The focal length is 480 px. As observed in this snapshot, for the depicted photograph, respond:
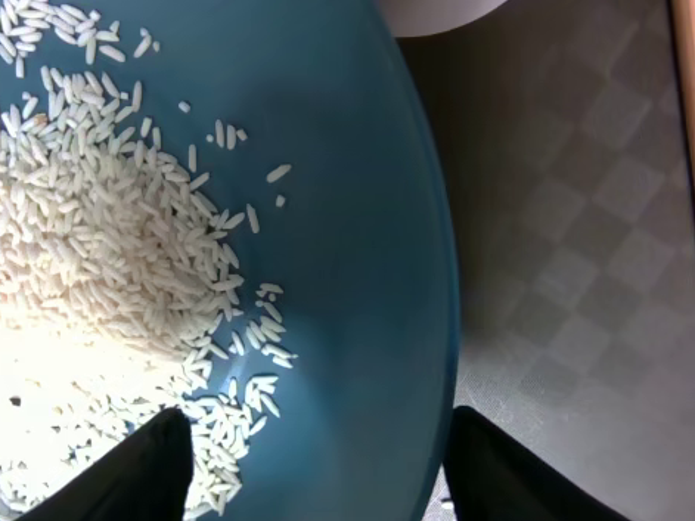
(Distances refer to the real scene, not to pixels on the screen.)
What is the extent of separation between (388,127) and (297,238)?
3.5 centimetres

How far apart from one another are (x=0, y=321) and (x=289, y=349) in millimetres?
79

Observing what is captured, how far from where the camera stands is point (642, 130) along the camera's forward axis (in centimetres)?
11.6

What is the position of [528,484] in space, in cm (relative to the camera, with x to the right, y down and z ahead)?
(2.4, 3.0, 6.5)

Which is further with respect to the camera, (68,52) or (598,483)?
(598,483)

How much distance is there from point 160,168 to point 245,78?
0.03 metres

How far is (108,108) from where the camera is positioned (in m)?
0.11

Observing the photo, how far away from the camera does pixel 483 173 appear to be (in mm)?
119

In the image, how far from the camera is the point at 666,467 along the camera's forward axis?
0.13 m

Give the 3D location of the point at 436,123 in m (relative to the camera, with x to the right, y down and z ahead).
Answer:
(0.021, -0.033, 0.117)

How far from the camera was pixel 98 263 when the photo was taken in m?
0.12

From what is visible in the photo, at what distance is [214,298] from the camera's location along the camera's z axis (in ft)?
0.39

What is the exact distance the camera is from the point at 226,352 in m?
0.12

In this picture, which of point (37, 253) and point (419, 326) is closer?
point (419, 326)

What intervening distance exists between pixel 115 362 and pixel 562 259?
0.384 feet

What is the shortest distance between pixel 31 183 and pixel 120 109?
3.0 cm

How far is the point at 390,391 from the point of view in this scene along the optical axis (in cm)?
10.1

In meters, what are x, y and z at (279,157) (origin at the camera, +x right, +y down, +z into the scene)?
(-0.016, -0.023, 0.108)

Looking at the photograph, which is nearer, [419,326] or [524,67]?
[419,326]

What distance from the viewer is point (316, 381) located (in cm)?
11.7

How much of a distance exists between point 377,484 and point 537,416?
5.1 cm
